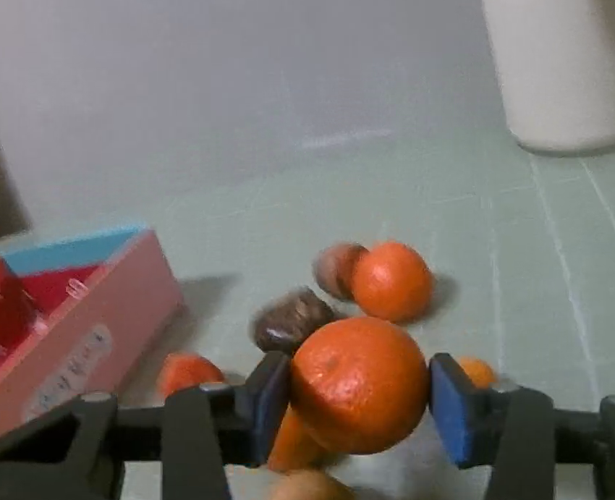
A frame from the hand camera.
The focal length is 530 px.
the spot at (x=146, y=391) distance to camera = 26.9 cm
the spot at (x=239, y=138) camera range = 59.7 cm
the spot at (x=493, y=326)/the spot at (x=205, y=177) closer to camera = The spot at (x=493, y=326)
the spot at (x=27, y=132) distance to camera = 69.8 cm
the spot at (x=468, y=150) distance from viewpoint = 45.5 cm
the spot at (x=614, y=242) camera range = 25.5 cm
